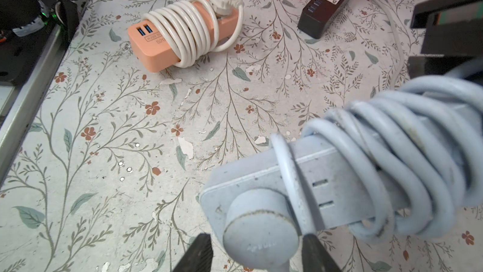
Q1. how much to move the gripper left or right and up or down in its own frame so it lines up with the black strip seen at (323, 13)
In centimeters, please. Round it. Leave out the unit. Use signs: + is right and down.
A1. (12, -10)

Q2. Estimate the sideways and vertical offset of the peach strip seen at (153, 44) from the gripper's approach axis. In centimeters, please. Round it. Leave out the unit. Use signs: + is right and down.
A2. (-13, -7)

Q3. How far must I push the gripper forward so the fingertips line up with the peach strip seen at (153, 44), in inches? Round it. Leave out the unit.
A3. 8

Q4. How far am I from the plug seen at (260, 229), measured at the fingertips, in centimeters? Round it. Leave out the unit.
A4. 1

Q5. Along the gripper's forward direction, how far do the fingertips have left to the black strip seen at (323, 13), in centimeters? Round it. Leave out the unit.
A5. 35

